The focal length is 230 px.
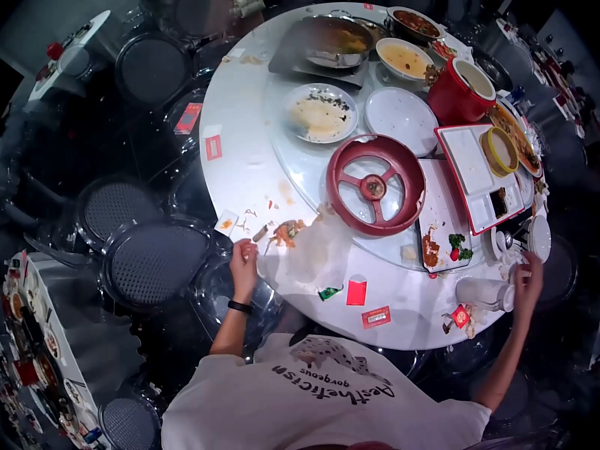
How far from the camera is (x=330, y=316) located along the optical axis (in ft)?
2.119

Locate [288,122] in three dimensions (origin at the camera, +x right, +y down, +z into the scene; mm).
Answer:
(-34, -339, 707)

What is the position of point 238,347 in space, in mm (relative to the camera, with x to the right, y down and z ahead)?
(-130, 263, 431)

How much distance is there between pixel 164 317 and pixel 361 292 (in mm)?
1557

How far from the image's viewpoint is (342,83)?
27.79 inches

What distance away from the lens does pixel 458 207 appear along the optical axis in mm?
629

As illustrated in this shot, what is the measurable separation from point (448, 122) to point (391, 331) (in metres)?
0.745

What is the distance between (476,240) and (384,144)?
0.485 metres

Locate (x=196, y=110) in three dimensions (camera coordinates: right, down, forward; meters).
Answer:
(-0.581, -0.665, 1.104)

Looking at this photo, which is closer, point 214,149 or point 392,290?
point 392,290

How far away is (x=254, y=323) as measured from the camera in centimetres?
100.5

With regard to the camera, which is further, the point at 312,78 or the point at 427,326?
the point at 312,78

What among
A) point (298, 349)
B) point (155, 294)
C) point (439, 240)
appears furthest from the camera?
point (155, 294)

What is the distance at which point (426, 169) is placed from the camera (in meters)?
0.656

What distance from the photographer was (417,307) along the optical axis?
0.632 metres

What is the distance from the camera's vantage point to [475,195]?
54.8 cm

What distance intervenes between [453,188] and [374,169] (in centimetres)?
28.2

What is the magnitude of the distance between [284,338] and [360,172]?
0.539 meters

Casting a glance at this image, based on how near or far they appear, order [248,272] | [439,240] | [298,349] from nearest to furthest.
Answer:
[298,349] < [248,272] < [439,240]

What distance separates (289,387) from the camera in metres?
0.253

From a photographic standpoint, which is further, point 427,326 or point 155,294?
point 155,294

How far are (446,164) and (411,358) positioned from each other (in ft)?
3.583

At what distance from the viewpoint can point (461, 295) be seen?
630 mm
